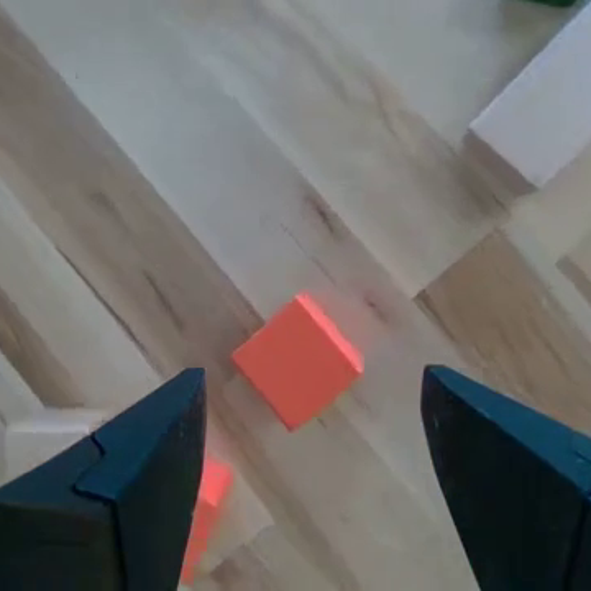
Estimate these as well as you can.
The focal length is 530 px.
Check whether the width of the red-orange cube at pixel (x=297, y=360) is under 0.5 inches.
no

